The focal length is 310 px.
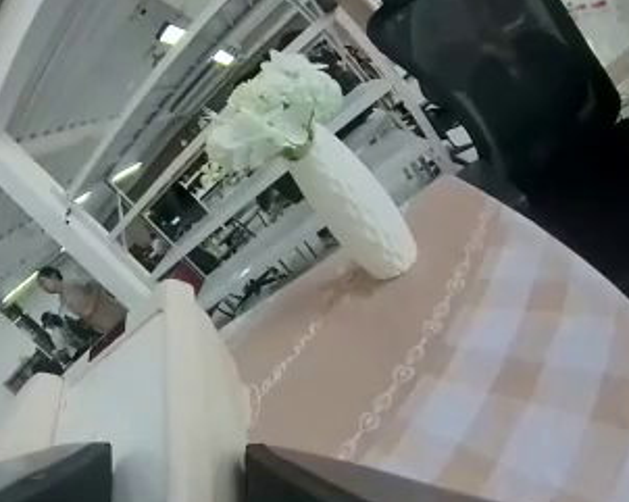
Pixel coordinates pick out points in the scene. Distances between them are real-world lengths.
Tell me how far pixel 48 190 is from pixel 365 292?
2252 millimetres

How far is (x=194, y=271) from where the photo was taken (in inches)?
98.68

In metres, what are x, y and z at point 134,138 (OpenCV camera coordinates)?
(-1.262, -0.893, 2.038)

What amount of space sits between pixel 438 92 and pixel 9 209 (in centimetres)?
437.0

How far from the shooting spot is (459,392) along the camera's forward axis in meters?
0.23

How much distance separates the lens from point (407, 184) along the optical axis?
274.4cm

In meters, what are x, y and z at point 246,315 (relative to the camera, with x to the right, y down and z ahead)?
(-0.117, 0.116, 0.556)

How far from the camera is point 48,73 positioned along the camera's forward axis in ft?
5.97

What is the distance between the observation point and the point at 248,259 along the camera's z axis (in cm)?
221.9

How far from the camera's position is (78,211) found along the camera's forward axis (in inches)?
68.93

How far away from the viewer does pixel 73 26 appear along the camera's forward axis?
5.519ft

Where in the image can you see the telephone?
(173, 448)

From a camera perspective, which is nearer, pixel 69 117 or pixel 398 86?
pixel 398 86

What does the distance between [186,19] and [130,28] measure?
67.4 cm

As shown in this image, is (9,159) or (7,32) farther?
(9,159)

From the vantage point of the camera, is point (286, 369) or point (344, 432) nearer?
point (344, 432)

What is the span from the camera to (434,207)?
0.44 m

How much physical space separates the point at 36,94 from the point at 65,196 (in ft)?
3.90
